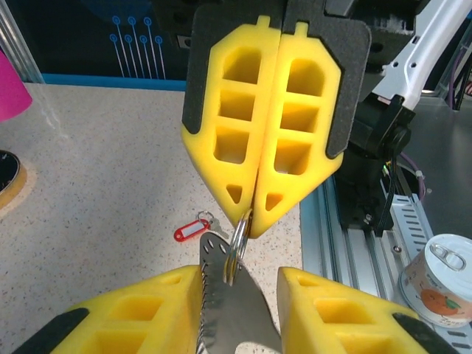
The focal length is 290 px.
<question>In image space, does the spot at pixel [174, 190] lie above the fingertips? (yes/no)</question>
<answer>Yes.</answer>
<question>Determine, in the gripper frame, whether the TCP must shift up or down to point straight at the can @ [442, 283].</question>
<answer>In the tool frame, pointing straight at the can @ [442, 283] requires the gripper to move down.</answer>
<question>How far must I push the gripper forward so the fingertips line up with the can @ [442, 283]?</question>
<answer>The can @ [442, 283] lies ahead of the gripper tips, along the gripper axis, by 12.9 centimeters.</answer>
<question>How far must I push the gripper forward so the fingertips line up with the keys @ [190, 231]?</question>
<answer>The keys @ [190, 231] lies ahead of the gripper tips, along the gripper axis, by 24.2 centimeters.</answer>
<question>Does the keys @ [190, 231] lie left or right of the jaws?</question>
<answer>Relative to my fingers, the keys @ [190, 231] is on my left.</answer>
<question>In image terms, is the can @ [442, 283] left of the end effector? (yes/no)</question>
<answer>no</answer>
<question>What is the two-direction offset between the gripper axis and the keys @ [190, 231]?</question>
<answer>The alignment correction needed for the keys @ [190, 231] in the gripper's frame is 6.7 centimeters to the left and 16.9 centimeters down.</answer>
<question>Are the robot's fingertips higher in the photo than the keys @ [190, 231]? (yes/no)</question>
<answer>No.</answer>
